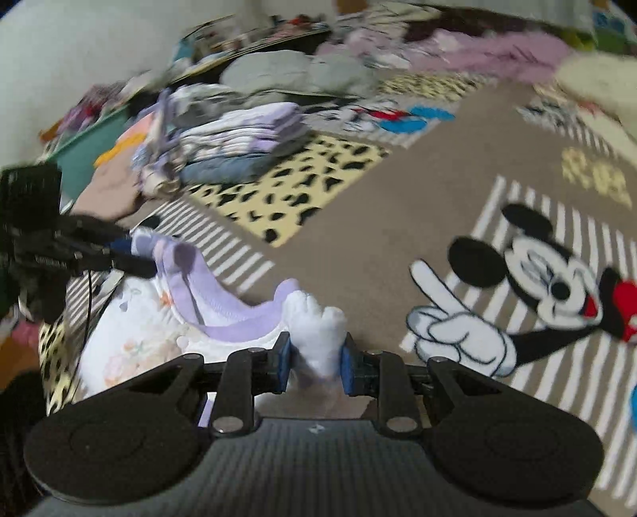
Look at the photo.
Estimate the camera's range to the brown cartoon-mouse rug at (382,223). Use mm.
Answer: 326mm
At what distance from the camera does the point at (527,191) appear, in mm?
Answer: 303mm
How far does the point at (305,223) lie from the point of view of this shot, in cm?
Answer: 35.8cm
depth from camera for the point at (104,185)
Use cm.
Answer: 57.8cm
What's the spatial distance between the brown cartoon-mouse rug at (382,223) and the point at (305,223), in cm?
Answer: 9.3cm
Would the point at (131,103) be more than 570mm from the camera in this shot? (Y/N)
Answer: Y
